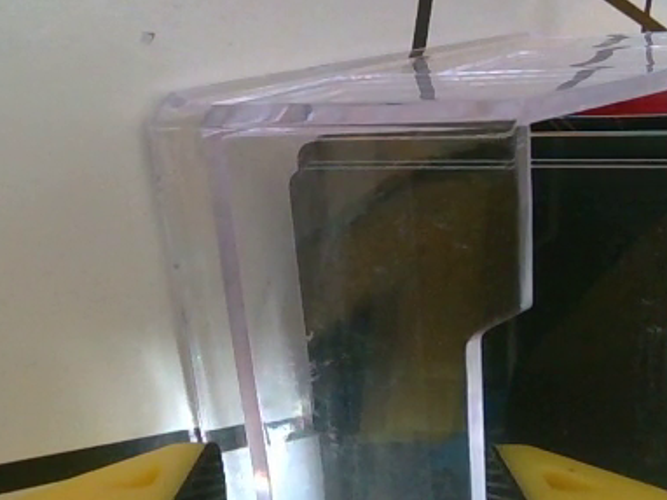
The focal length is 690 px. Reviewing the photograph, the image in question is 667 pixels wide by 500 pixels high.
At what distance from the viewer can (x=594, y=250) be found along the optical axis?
8.7cm

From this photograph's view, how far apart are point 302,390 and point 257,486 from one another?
17 millimetres

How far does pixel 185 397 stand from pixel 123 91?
45 millimetres

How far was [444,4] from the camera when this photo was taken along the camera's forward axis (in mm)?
131

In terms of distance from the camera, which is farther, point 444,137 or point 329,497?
point 329,497

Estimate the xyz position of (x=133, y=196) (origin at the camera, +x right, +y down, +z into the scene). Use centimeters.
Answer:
(-2.7, -0.7, 9.2)

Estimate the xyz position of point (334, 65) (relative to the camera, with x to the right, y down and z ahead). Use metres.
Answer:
(0.000, -0.030, 0.113)

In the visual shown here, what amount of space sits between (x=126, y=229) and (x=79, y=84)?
0.02 meters

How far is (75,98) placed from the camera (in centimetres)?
8.5

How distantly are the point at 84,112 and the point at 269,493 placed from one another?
0.07 meters

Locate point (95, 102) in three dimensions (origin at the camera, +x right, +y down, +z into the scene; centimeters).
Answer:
(-3.0, -1.9, 8.6)

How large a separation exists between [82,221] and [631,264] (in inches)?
2.72

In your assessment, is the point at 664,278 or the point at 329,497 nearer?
the point at 664,278

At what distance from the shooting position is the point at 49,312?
8.7 centimetres

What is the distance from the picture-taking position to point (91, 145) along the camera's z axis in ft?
0.29

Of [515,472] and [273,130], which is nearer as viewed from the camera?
[515,472]

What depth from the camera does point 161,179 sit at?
0.10 m

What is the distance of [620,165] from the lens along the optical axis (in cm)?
8.3

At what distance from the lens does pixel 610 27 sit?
7.11 inches

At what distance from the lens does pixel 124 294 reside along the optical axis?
0.09m

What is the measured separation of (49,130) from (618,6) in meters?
0.16
